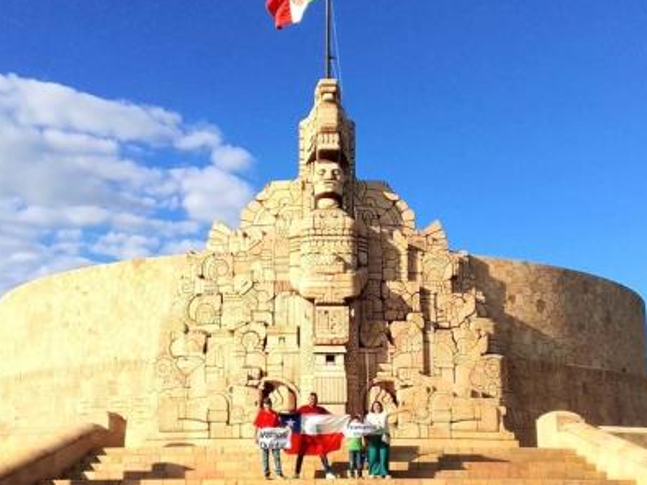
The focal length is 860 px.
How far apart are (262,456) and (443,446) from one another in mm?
5027

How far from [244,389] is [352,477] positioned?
5343 mm

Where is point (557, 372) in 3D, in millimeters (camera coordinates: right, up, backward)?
(6354, -3536, -23186)

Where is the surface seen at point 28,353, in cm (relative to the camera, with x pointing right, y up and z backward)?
(-873, -327, -2513)

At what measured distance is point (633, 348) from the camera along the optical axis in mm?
26082

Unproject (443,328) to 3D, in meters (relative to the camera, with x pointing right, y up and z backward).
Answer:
(2.68, -1.93, -19.20)

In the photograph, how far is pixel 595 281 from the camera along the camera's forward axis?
2500 cm

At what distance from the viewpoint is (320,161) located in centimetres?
1999

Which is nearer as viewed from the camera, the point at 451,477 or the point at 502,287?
the point at 451,477

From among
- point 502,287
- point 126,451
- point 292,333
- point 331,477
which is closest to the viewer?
point 331,477

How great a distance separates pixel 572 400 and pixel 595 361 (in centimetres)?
174

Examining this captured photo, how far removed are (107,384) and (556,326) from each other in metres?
12.3

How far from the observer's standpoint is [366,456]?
1420 cm

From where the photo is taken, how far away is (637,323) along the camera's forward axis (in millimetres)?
26612

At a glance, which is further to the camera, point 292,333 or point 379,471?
point 292,333

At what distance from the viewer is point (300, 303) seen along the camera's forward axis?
1886 cm

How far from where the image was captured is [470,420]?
18.0 meters

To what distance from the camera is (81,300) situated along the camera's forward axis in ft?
79.3

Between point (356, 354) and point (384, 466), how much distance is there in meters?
5.33

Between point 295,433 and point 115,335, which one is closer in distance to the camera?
point 295,433

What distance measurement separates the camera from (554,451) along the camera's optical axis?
52.5ft

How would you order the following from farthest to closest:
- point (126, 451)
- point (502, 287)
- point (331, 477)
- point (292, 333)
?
point (502, 287) > point (292, 333) > point (126, 451) > point (331, 477)

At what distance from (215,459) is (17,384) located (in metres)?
12.5
